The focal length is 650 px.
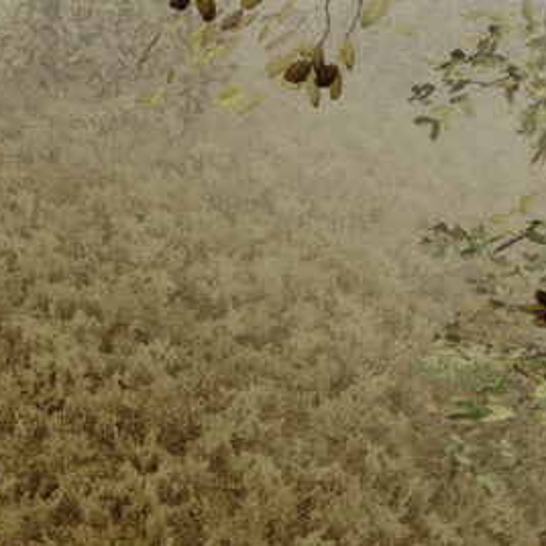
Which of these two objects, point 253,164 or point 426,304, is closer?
point 426,304

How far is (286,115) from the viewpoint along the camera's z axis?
13.2 m

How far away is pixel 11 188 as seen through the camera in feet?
30.4

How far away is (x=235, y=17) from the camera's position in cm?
130

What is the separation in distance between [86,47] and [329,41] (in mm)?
5823

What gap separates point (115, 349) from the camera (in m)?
7.45

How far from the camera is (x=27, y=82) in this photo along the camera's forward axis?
11025 millimetres

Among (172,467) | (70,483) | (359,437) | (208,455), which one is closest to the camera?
(70,483)

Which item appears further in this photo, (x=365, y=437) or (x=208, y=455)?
(x=365, y=437)

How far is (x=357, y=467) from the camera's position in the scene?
6877mm

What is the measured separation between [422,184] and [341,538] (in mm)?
7615

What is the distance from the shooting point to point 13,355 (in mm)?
6829

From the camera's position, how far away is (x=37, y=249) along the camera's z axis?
8.15 m

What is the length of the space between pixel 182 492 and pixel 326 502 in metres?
1.43

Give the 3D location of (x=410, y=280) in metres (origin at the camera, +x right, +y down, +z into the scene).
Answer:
(2.02, 0.14, 9.64)

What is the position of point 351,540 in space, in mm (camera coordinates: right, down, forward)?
(739, 2536, 5953)

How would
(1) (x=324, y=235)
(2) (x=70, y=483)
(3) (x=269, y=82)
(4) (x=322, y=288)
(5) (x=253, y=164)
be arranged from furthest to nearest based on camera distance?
1. (3) (x=269, y=82)
2. (5) (x=253, y=164)
3. (1) (x=324, y=235)
4. (4) (x=322, y=288)
5. (2) (x=70, y=483)

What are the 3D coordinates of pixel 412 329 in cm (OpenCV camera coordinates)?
(193, 81, 903)

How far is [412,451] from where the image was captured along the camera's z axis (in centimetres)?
686

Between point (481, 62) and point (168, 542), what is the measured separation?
14.4ft

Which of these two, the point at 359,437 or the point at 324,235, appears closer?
the point at 359,437

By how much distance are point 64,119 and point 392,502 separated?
313 inches

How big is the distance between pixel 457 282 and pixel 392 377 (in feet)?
6.43
